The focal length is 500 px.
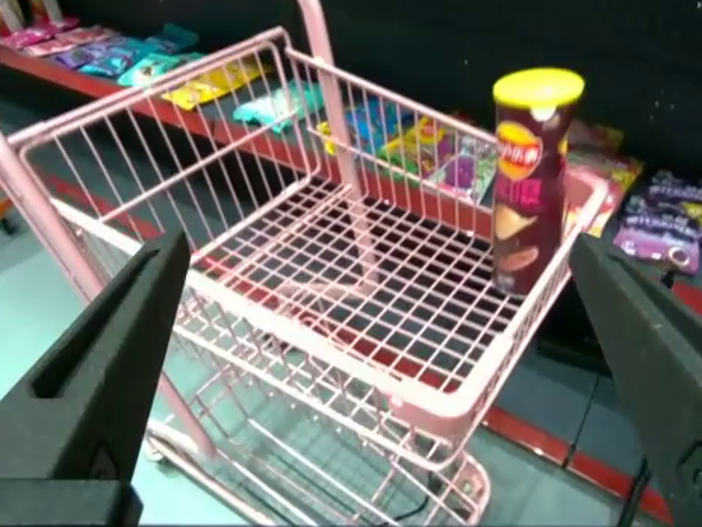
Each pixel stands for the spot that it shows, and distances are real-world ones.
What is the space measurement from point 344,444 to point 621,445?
0.52 metres

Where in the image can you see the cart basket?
(241, 149)

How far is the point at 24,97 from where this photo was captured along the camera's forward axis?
202.9 centimetres

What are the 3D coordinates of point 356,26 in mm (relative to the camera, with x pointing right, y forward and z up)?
(12, 1009, 488)

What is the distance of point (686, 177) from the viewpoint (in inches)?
31.21

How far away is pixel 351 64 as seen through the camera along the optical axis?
1060mm

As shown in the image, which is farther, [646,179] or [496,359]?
[646,179]

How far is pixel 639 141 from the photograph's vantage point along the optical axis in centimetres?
84.0

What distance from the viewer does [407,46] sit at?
0.97 m

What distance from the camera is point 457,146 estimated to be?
860mm

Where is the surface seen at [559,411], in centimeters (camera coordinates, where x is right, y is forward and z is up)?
(40.0, 93.0, -28.4)

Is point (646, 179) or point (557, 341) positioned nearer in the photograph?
point (646, 179)

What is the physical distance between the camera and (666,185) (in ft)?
2.55

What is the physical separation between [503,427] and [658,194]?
0.50 m

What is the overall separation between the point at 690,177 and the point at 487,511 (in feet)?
2.25

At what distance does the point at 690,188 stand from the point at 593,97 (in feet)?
0.71

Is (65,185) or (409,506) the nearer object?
(409,506)

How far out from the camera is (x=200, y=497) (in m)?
0.90
